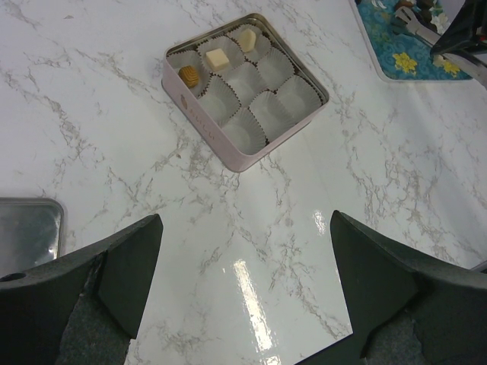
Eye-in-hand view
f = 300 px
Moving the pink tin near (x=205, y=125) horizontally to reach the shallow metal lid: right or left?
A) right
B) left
B
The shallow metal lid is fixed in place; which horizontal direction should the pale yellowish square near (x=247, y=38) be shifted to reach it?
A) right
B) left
B
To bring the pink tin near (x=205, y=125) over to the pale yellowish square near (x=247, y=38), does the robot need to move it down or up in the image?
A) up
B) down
A
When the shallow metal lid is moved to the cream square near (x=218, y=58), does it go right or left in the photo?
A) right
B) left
A
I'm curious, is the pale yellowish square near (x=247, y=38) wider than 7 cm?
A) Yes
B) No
B
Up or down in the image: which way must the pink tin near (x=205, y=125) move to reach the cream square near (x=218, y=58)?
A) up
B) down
A
